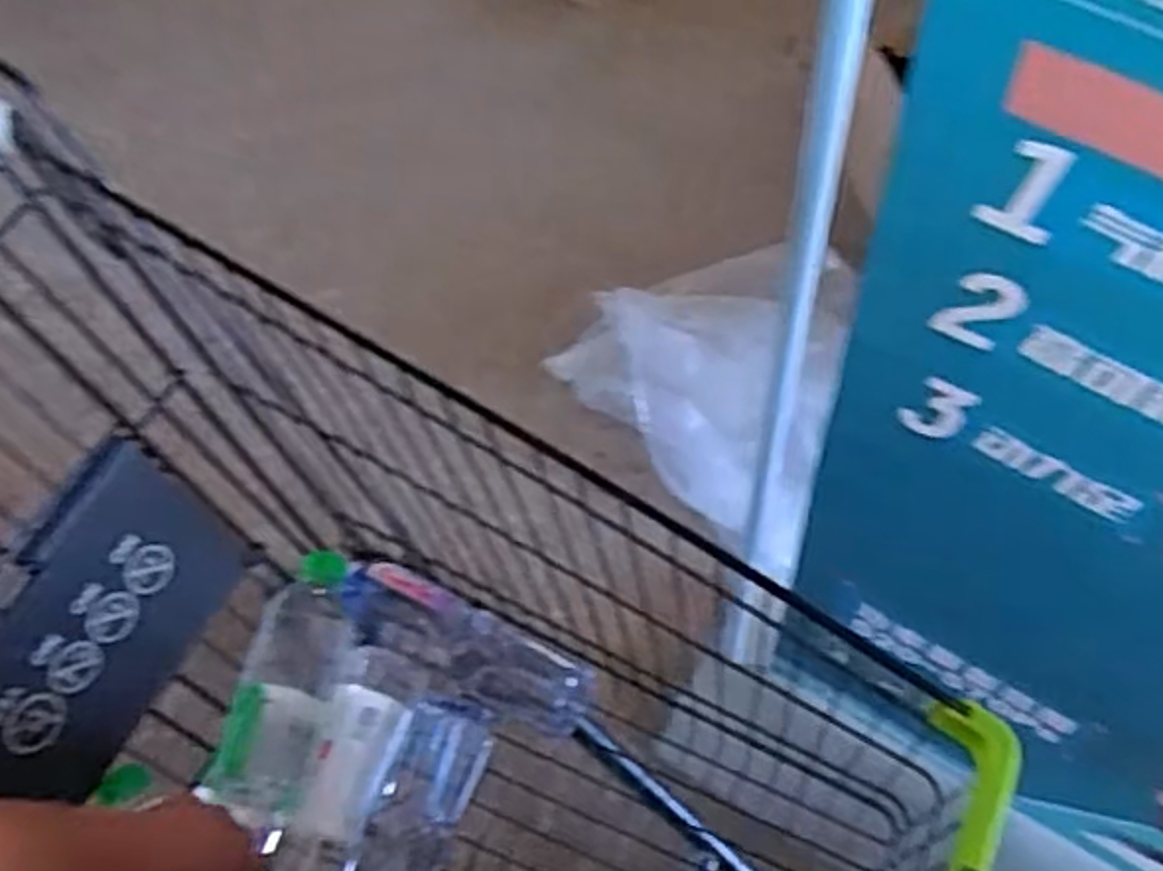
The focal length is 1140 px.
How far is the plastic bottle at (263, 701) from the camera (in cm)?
85.5
